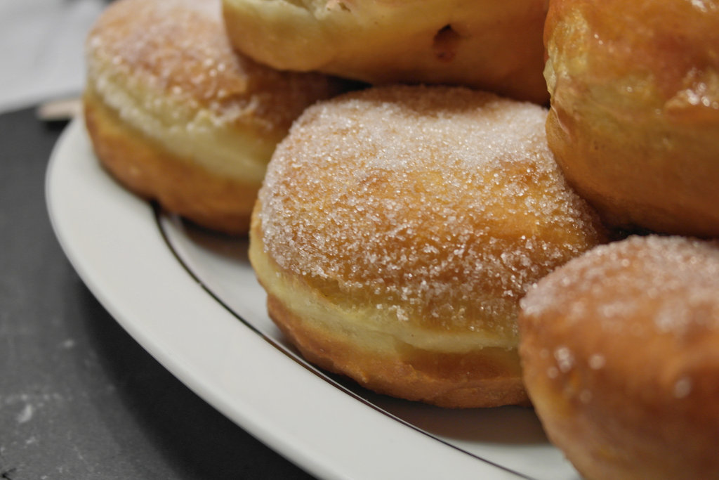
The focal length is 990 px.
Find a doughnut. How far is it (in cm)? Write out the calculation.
Pixel: (413, 237)
Endpoints: (312, 361), (526, 102)
Apparent span = √((526 - 312)² + (361 - 102)²) = 336 px
Physical span ≈ 7.8 cm
Depth = focal length · physical span / apparent span = 990 · 7.8 / 336 = 23.0 cm
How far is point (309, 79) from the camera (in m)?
0.296
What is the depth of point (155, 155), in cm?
30.0
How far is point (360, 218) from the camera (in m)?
0.228
